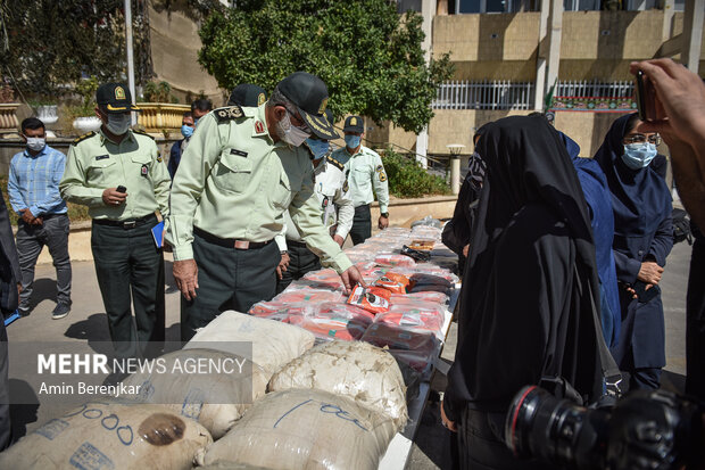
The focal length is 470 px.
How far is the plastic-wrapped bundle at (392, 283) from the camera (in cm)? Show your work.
Edge pixels: (377, 279), (409, 286)
Real span ≈ 24.4 cm
Apparent span = √((409 − 377)² + (286 − 279)²) = 33 px
Distance = focal length × real span / apparent span = 470 × 24.4 / 33 = 347.5 cm
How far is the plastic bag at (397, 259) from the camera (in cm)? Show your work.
Edge pixels: (374, 261), (415, 261)
Real span ≈ 36.2 cm
Apparent span = 415 − 374 = 41 px
Distance = focal length × real span / apparent span = 470 × 36.2 / 41 = 415.0 cm
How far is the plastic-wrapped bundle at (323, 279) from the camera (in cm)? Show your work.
Edge pixels: (297, 281), (343, 285)
Real span ≈ 34.8 cm
Apparent span = √((343 − 297)² + (285 − 281)²) = 46 px
Distance = focal length × real span / apparent span = 470 × 34.8 / 46 = 355.6 cm
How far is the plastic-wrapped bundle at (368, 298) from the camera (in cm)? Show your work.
Edge pixels: (352, 291), (389, 306)
Real span ≈ 25.1 cm
Apparent span = √((389 − 352)² + (306 − 291)²) = 40 px
Distance = focal length × real span / apparent span = 470 × 25.1 / 40 = 294.9 cm
